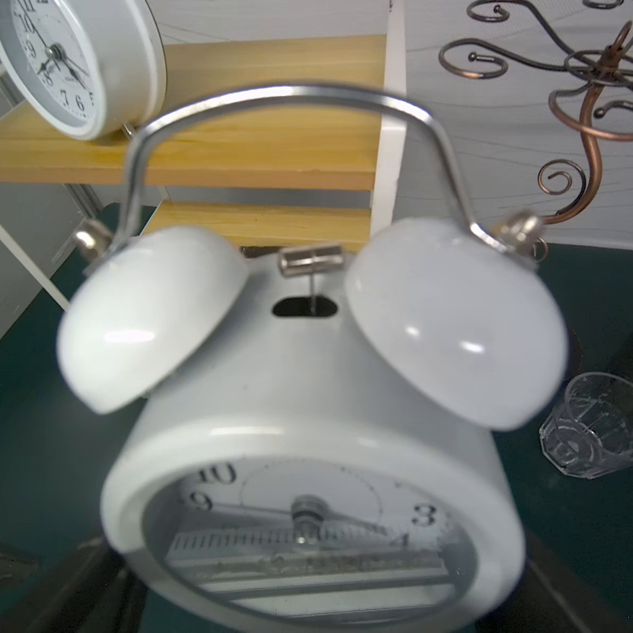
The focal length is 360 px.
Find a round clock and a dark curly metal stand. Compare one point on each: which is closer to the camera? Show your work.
Round clock: at (79, 51), depth ≈ 18.2 cm
Dark curly metal stand: at (596, 71), depth ≈ 26.7 cm
Depths: 18.2 < 26.7
Closer to the camera: round clock
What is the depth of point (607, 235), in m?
0.593
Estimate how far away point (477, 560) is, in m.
0.064
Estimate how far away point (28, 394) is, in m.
0.517
